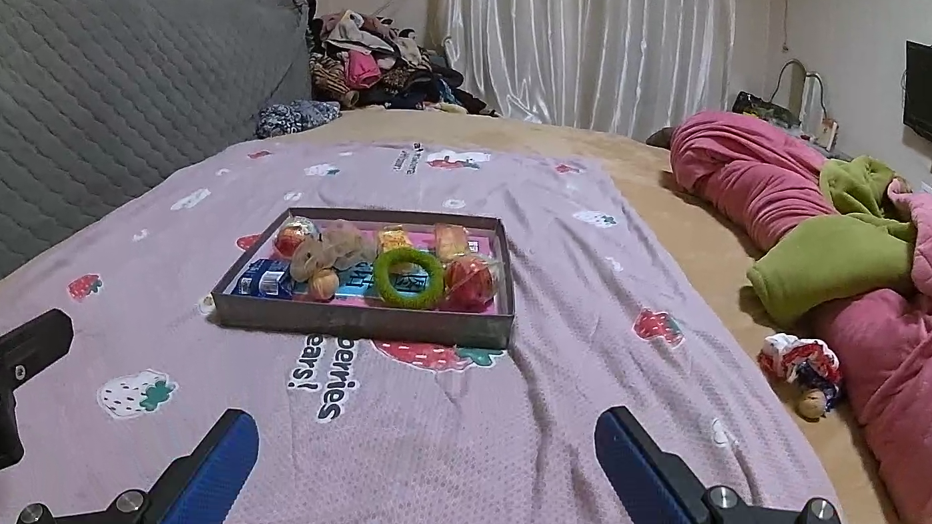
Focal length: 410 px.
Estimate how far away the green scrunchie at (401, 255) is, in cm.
41.0
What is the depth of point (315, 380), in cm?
32.2
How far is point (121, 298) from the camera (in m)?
0.390
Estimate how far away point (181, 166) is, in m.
0.901
